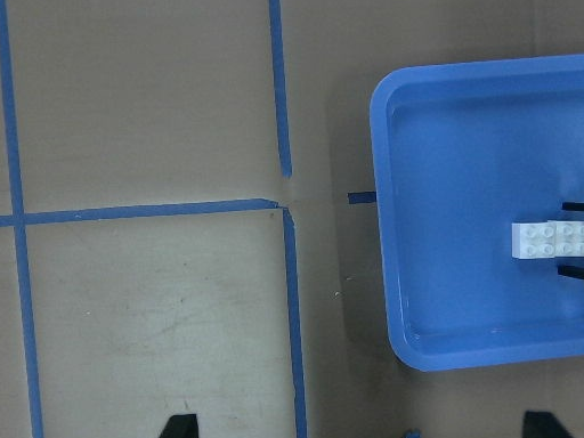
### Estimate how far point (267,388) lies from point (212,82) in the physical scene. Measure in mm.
287 millimeters

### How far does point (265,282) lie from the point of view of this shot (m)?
0.493 meters

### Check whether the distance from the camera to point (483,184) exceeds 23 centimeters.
yes

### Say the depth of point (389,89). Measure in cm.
45.5 centimeters

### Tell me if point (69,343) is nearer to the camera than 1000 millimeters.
yes

